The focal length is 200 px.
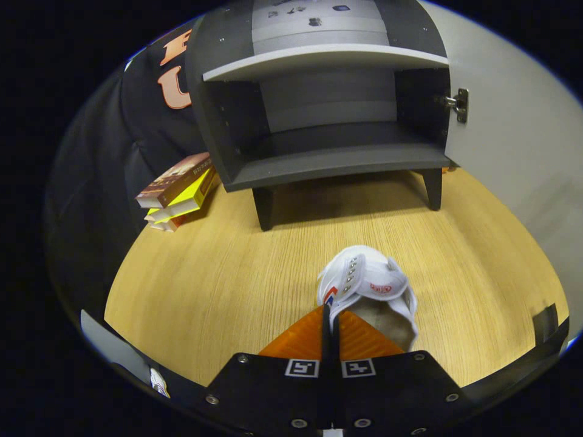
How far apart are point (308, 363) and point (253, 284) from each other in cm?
22.3

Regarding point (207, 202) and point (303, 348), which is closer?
point (303, 348)

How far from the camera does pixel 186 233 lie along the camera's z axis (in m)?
0.419

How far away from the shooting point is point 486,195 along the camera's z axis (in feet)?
0.923

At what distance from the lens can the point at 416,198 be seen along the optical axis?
335mm

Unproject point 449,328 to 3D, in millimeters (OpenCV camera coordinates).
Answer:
(181, 154, 146)

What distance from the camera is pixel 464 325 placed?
0.452 feet

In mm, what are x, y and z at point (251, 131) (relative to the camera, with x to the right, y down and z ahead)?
(-90, -204, 371)

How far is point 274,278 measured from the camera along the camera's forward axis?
27.4 centimetres

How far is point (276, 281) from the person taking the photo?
0.884ft

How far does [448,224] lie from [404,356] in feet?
1.022

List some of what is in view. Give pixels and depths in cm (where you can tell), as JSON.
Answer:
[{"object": "dark grey shoe cabinet", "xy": [327, 108], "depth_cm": 43.7}, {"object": "small white shoe", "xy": [368, 284]}, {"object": "light shelf", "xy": [327, 59]}, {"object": "metal hinge", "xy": [459, 105], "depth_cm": 15.5}]

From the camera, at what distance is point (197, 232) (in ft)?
1.337

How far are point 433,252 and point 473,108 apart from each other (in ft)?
0.826

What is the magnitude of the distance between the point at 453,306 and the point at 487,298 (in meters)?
0.064

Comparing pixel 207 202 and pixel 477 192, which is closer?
pixel 477 192

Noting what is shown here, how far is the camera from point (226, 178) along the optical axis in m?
0.280
